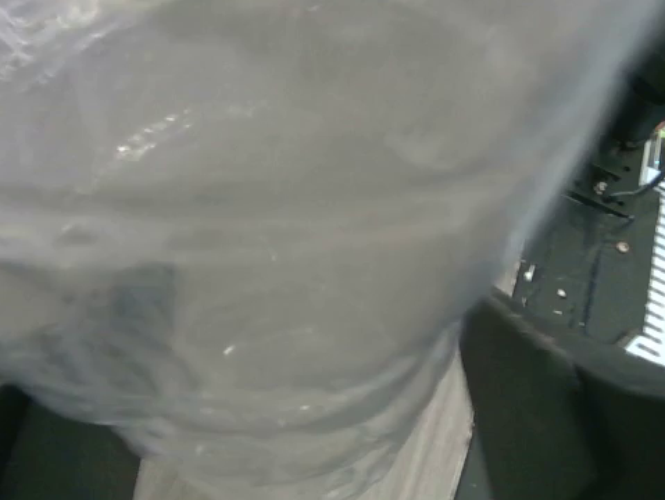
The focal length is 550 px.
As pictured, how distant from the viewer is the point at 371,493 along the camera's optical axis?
1.133 feet

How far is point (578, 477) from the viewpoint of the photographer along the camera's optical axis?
8.2 cm

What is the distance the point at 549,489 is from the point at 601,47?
421 mm

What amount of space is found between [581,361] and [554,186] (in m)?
0.41

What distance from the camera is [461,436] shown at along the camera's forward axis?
370 mm

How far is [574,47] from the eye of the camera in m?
0.41

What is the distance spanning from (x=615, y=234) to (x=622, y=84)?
0.12 metres

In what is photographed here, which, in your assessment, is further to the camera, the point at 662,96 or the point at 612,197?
the point at 612,197

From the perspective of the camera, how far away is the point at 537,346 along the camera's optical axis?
3.74 inches

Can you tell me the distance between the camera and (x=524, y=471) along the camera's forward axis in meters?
0.10

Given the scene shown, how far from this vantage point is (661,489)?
6.4 centimetres

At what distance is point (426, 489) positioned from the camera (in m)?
0.35

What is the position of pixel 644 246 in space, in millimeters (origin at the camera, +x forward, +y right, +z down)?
(461, 263, -3)

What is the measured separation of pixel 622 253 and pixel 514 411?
0.40 meters

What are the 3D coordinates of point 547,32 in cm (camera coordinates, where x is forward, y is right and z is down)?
(40.4, 16.3, -16.4)
